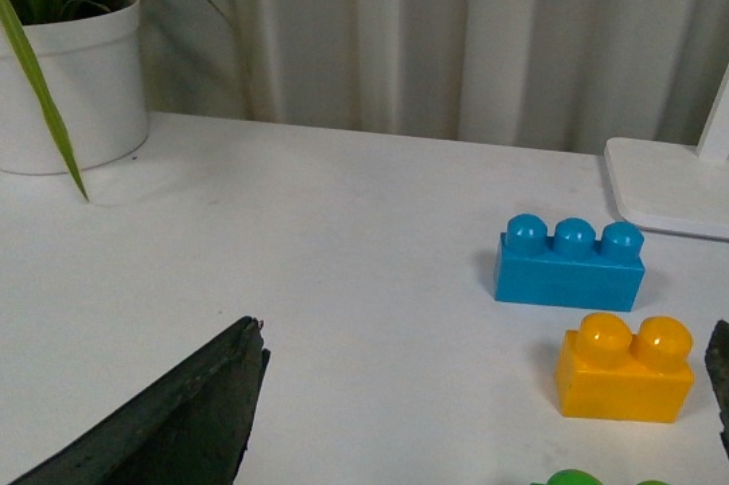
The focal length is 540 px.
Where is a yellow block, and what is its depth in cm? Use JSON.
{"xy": [626, 374], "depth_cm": 28.4}
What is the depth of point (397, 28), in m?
0.601
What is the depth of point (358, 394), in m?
0.314
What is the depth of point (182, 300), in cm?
37.6
